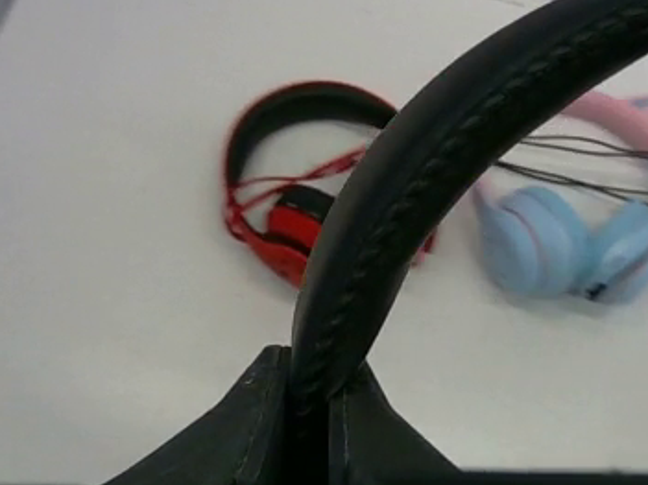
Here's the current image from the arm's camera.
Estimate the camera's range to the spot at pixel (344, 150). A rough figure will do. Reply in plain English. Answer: Around 0.62 m.
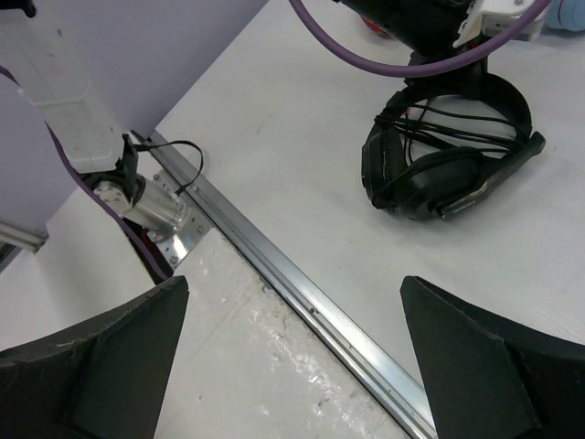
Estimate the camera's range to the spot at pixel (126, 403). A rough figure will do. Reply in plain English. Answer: Around 0.10 m.
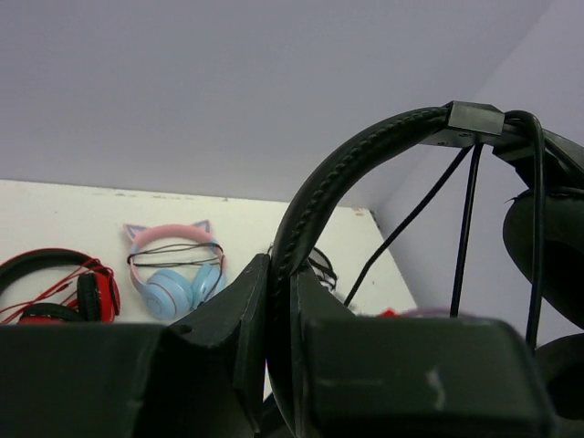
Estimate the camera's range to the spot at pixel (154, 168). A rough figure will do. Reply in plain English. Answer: Around 0.74 m.
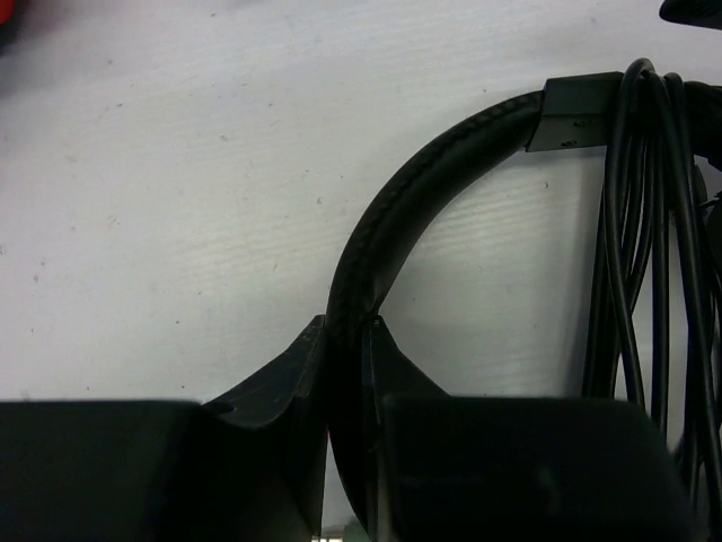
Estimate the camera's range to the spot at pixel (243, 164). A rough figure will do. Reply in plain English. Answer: Around 0.16 m.
